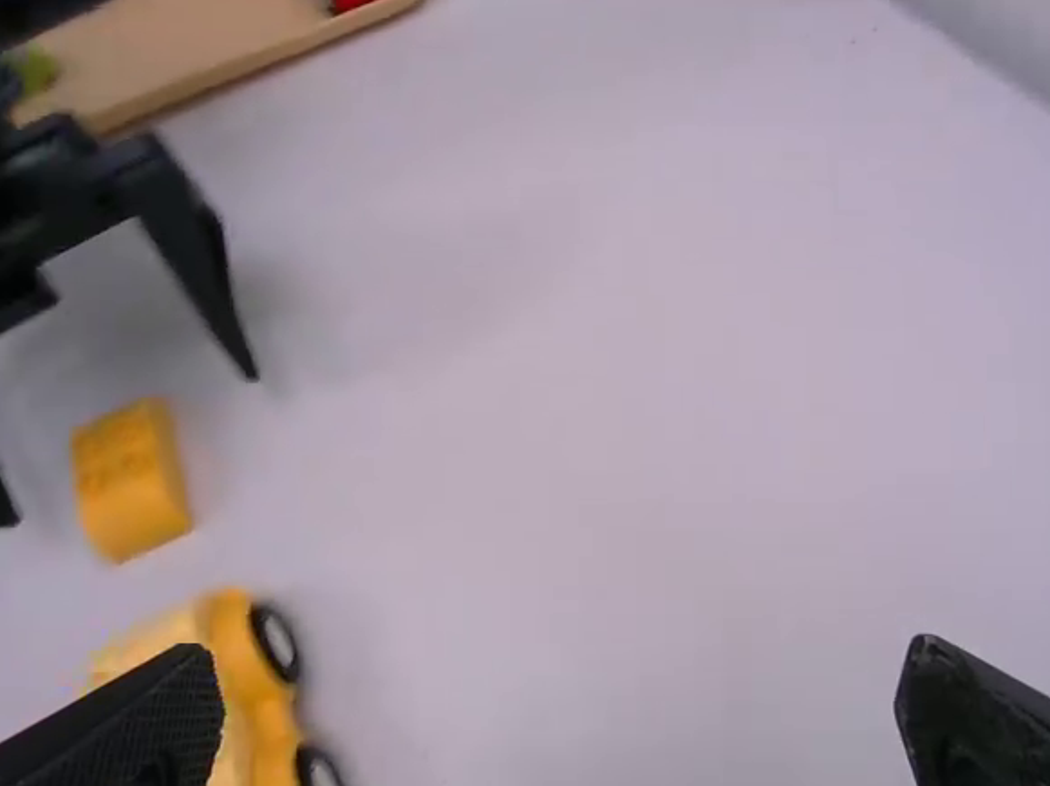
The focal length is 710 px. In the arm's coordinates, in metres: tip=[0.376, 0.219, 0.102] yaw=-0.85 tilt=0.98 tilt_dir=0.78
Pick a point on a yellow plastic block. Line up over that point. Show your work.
Yellow plastic block: pixel (125, 458)
Spot straight below the gripper: (597, 764)
Offset right in the image ≈ -0.166 m
Offset up in the image ≈ 0.099 m
Image right, in the arm's axes = (cos(yaw), sin(yaw)) = (cos(-0.85), sin(-0.85)) = (0.660, -0.751)
Image up, in the arm's axes = (-sin(yaw), cos(yaw)) = (0.751, 0.660)
Move = offset right × image right + offset up × image up = -0.166 × (0.660, -0.751) + 0.099 × (0.751, 0.660) = (-0.035, 0.190) m
New position = tip + move = (0.376, 0.219) + (-0.035, 0.190) = (0.341, 0.409) m
Length of the move = √((-0.035)² + 0.190²) = 0.193 m
Lined up to begin with (within 0.02 m)? 0.193 ≥ 0.02, so no
